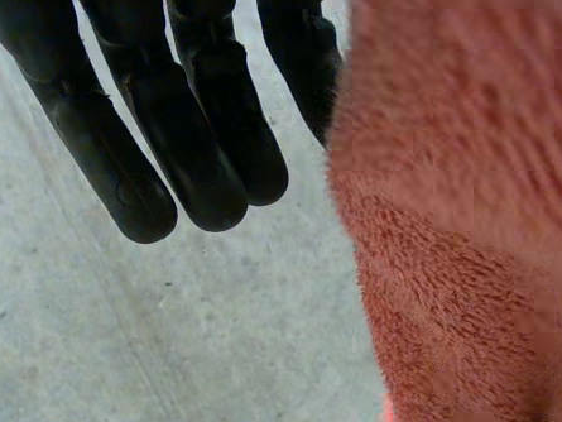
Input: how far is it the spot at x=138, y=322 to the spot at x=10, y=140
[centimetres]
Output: around 29.4 centimetres
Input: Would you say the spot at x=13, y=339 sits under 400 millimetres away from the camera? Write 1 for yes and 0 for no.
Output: 0
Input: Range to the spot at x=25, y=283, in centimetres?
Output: around 62.4 centimetres
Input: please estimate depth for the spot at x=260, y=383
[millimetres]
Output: around 746 millimetres
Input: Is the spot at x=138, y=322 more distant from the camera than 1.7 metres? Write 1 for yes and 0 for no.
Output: 0
